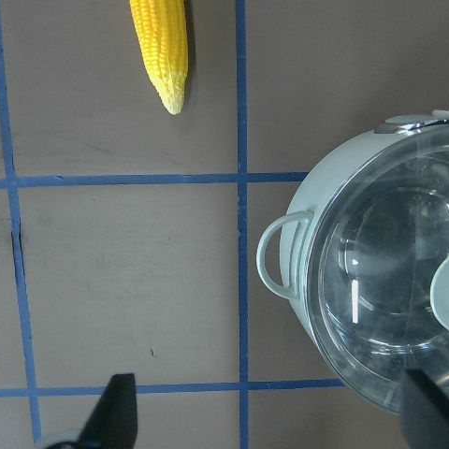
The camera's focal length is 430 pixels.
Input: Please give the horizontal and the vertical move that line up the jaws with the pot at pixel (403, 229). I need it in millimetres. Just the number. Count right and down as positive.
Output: 157, -26
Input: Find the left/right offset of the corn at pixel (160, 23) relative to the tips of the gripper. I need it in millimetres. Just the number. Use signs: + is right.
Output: -76
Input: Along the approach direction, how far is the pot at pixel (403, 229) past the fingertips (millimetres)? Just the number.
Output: 267
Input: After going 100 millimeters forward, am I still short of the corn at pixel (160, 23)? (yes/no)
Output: yes
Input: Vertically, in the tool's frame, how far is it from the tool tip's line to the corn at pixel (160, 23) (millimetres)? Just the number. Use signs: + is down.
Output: -214
